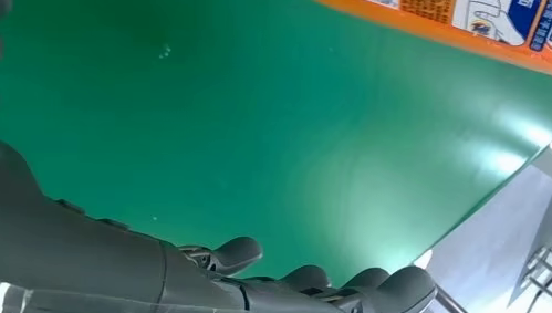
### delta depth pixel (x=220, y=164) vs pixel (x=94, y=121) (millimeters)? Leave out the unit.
88

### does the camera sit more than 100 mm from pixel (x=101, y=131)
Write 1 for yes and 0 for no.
1

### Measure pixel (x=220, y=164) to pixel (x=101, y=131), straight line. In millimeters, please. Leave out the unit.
109

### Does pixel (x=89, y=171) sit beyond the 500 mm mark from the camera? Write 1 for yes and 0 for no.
0

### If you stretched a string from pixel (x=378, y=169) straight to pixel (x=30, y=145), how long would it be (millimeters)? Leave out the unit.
382

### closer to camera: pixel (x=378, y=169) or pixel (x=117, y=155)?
pixel (x=117, y=155)

